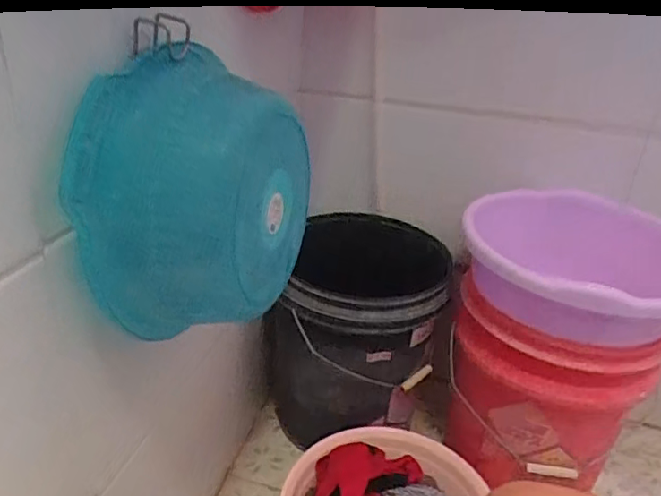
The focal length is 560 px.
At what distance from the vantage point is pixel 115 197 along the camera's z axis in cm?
44.5

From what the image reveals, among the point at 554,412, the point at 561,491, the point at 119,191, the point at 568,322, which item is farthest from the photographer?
the point at 554,412

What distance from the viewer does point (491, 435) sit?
36.35 inches

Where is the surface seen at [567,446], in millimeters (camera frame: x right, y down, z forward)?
(365, 306, 858)

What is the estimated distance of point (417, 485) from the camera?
876 millimetres

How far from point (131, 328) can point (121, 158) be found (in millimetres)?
174

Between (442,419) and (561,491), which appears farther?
(442,419)

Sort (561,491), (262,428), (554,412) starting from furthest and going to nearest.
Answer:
(262,428)
(554,412)
(561,491)

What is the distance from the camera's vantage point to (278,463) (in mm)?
1038

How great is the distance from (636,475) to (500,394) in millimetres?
442

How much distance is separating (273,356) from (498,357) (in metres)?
0.354

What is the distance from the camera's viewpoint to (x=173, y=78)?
0.482 metres

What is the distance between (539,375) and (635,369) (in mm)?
129

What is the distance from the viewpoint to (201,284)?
0.494 m

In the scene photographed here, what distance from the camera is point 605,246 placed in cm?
105.5

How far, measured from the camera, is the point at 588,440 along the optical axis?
33.83 inches

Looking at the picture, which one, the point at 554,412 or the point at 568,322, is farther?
the point at 554,412

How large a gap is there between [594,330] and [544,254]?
0.311 m

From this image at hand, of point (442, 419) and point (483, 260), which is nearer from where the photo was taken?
point (483, 260)

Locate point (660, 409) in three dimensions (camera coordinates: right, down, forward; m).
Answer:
(0.664, 0.325, 1.120)

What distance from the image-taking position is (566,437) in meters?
0.851

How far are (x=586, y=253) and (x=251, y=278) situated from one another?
773 mm

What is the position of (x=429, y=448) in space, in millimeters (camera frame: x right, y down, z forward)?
(172, 347, 966)
